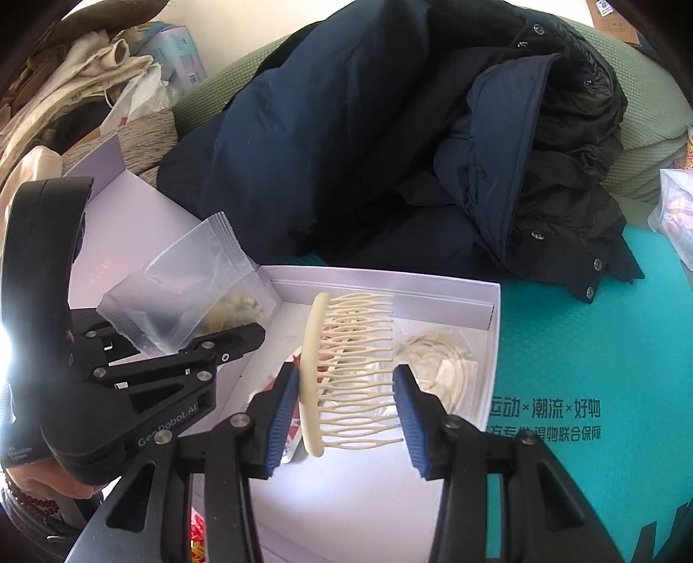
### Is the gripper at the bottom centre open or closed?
Partly open, around a comb

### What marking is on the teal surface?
It has dark Chinese characters printed on it.

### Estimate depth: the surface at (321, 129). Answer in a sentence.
Along the camera's viewing axis, the surface at (321, 129) is 15.3 centimetres out.

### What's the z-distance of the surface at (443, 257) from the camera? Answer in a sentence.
As far as I can tell, the surface at (443, 257) is 20.7 centimetres from the camera.

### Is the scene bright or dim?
Bright

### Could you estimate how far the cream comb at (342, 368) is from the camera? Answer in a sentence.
The camera sees the cream comb at (342, 368) at a depth of 12.5 centimetres.

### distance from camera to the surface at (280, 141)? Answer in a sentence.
The camera sees the surface at (280, 141) at a depth of 16.1 centimetres.

